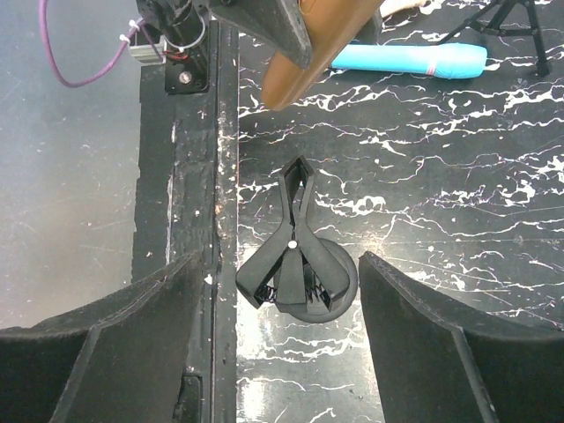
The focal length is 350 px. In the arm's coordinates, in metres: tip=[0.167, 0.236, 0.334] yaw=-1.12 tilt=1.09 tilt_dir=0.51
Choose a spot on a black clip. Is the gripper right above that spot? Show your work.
Black clip: pixel (291, 251)
Going straight down, the gripper lands at: (281, 263)
Error right in the picture ≈ 0.004 m
Error up in the picture ≈ 0.005 m
Picture right, in the arm's axes = (cos(yaw), sin(yaw)) = (cos(-1.12), sin(-1.12)) = (0.436, -0.900)
Picture up, in the arm's axes = (-sin(yaw), cos(yaw)) = (0.900, 0.436)
Move = error right × picture right + error up × picture up = 0.004 × (0.436, -0.900) + 0.005 × (0.900, 0.436) = (0.006, -0.001) m
Goal = tip + move = (0.167, 0.236) + (0.006, -0.001) = (0.173, 0.235) m
Length of the move = √(0.006² + (-0.001)²) = 0.006 m
Lined up (within 0.02 m)? 0.006 < 0.02, so yes
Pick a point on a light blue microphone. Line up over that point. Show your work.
Light blue microphone: pixel (410, 59)
Going straight down, the gripper lands at: (281, 263)
Error right in the picture ≈ 0.146 m
Error up in the picture ≈ 0.296 m
Picture right, in the arm's axes = (cos(yaw), sin(yaw)) = (cos(-1.12), sin(-1.12)) = (0.436, -0.900)
Picture up, in the arm's axes = (-sin(yaw), cos(yaw)) = (0.900, 0.436)
Move = error right × picture right + error up × picture up = 0.146 × (0.436, -0.900) + 0.296 × (0.900, 0.436) = (0.330, -0.002) m
Goal = tip + move = (0.167, 0.236) + (0.330, -0.002) = (0.497, 0.234) m
Length of the move = √(0.330² + (-0.002)²) = 0.330 m
Lined up before the move (within 0.02 m)? 0.330 ≥ 0.02, so no
